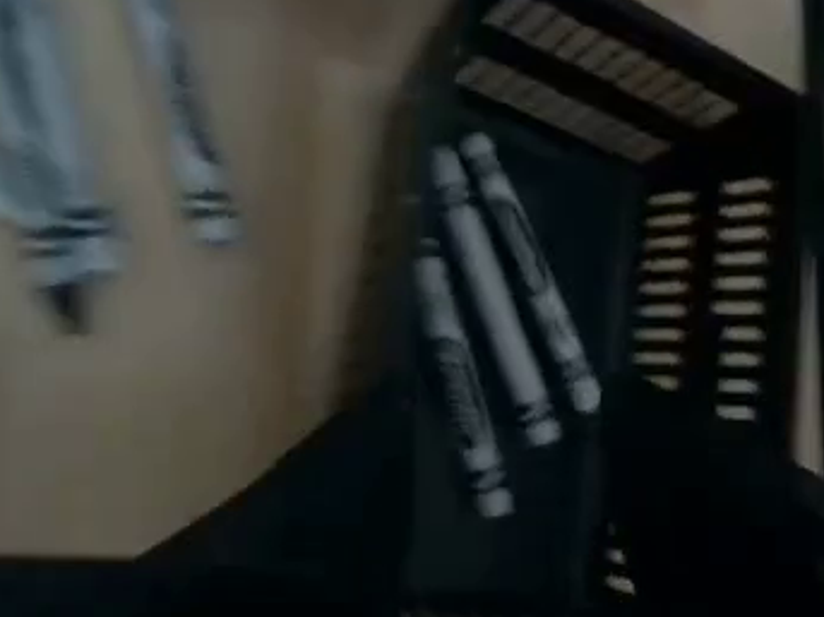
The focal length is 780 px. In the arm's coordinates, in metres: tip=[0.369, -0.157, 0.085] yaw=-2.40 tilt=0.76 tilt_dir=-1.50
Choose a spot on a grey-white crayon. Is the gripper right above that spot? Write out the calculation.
Grey-white crayon: pixel (500, 198)
Going straight down, the gripper lands at: (304, 425)
Offset right in the picture ≈ 0.050 m
Offset up in the picture ≈ 0.061 m
Picture right, in the arm's axes = (cos(yaw), sin(yaw)) = (cos(-2.40), sin(-2.40)) = (-0.737, -0.675)
Picture up, in the arm's axes = (-sin(yaw), cos(yaw)) = (0.675, -0.737)
Move = offset right × picture right + offset up × picture up = 0.050 × (-0.737, -0.675) + 0.061 × (0.675, -0.737) = (0.004, -0.079) m
Goal = tip + move = (0.369, -0.157) + (0.004, -0.079) = (0.373, -0.236) m
Distance to move = √(0.004² + (-0.079)²) = 0.079 m
Lined up (within 0.02 m)? 0.079 ≥ 0.02, so no
